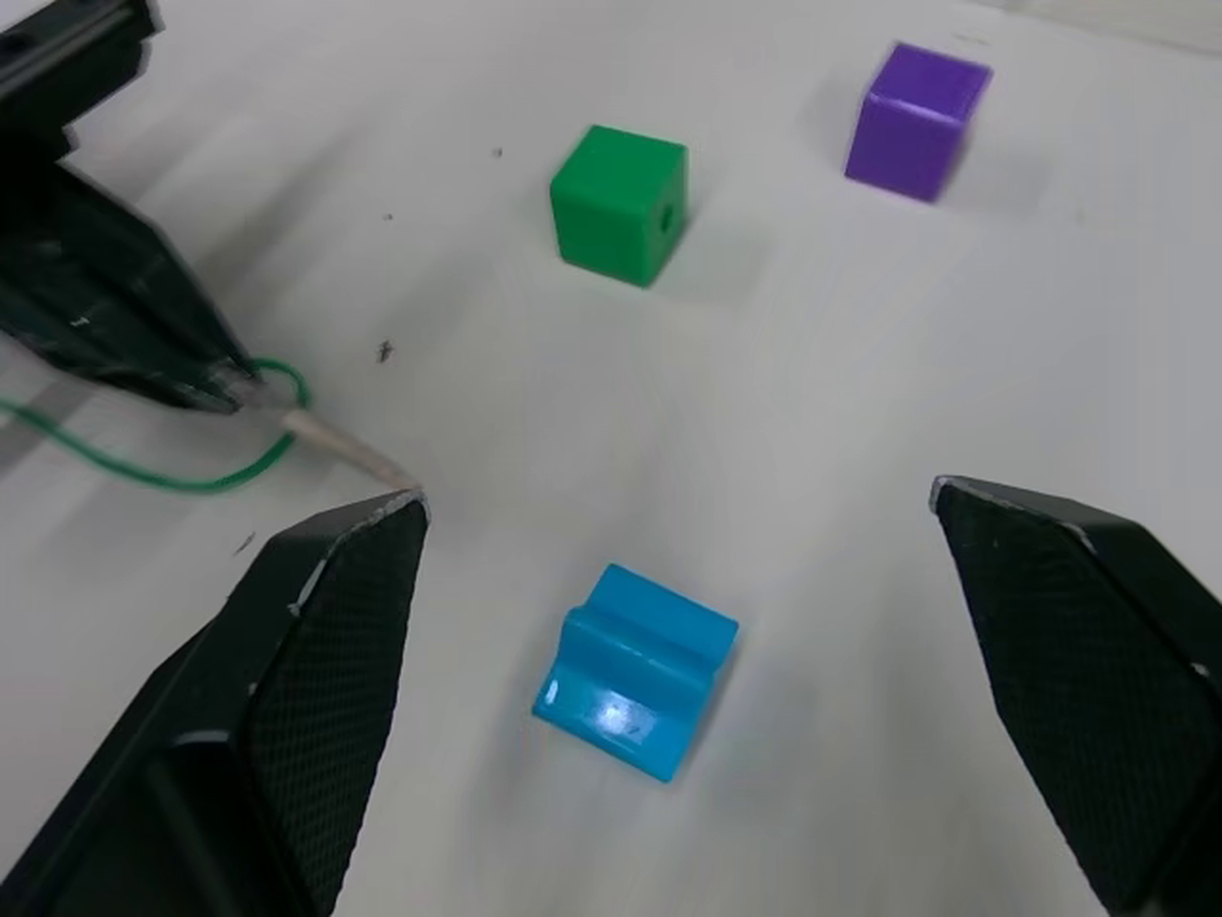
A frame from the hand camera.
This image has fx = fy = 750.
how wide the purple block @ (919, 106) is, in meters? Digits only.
0.030
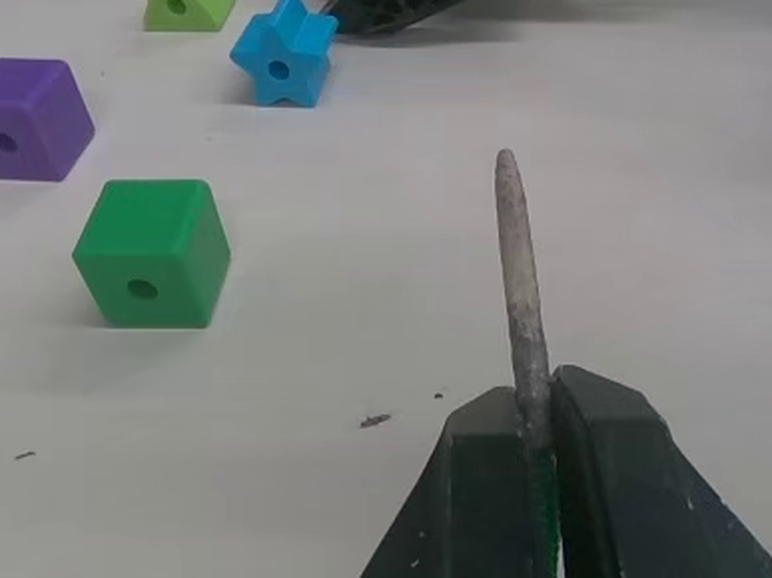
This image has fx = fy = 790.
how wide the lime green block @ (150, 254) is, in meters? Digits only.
0.041
